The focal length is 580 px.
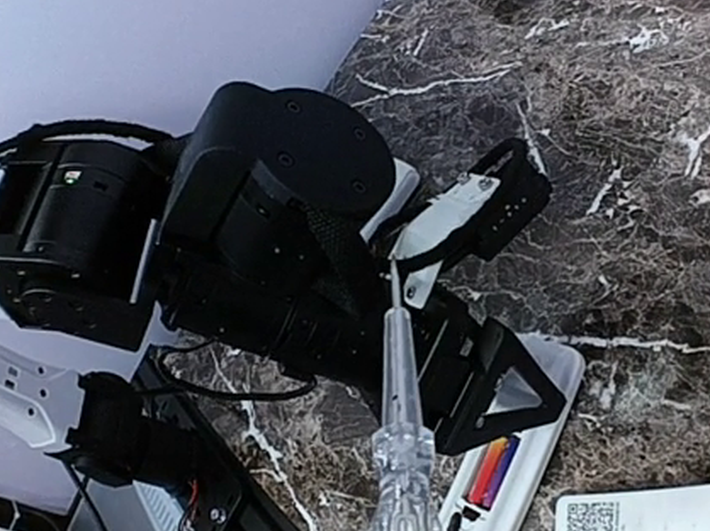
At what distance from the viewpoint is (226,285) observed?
232 millimetres

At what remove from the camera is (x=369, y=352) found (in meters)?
0.257

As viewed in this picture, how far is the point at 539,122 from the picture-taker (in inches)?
16.89

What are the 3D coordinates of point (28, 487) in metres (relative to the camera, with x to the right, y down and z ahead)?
(-0.429, 0.285, 0.639)

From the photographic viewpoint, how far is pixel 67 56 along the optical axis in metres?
0.559

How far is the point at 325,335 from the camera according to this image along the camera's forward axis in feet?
0.823

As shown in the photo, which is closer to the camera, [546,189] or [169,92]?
[546,189]

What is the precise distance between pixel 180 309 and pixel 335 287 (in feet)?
0.217

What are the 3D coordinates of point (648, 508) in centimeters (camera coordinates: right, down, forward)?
(13.9, 11.8, 23.8)

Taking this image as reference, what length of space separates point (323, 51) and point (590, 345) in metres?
0.559

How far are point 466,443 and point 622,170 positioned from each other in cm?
21.7

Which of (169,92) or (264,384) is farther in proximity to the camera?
(169,92)

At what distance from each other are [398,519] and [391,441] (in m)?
0.016

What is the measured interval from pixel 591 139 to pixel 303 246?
0.909 ft

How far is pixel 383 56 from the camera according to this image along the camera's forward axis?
0.639m

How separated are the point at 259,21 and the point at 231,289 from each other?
545 millimetres

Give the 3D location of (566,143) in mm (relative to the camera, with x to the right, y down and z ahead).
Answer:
(155, -91, 403)

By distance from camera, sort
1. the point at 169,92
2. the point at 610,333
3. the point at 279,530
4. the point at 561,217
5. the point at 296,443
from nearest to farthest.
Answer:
the point at 610,333 → the point at 561,217 → the point at 279,530 → the point at 296,443 → the point at 169,92

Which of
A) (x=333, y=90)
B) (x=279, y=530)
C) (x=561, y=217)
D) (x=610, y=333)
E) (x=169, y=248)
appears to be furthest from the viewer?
(x=333, y=90)

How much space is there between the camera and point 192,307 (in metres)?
0.235

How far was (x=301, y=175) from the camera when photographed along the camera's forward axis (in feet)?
0.610

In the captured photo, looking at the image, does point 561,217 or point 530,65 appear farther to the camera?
point 530,65

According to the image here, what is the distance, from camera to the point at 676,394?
10.73 inches
